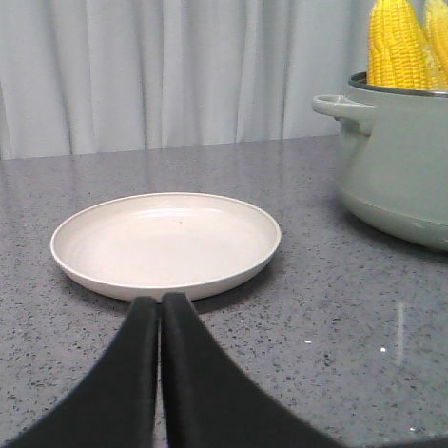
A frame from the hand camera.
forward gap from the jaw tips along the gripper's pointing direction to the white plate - 11.8 inches
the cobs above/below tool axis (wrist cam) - 2.0 inches up
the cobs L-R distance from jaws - 9.3 inches right
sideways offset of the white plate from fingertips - 0.5 inches right
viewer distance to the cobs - 16.8 inches
